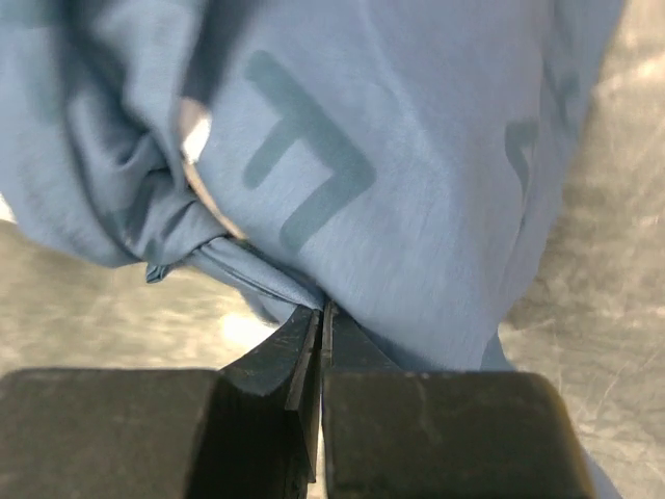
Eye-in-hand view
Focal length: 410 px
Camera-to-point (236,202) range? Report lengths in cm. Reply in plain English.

Looks like 13.3cm.

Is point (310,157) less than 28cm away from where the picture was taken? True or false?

true

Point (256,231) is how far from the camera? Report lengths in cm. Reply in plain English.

Roughly 13.3cm from the viewpoint.

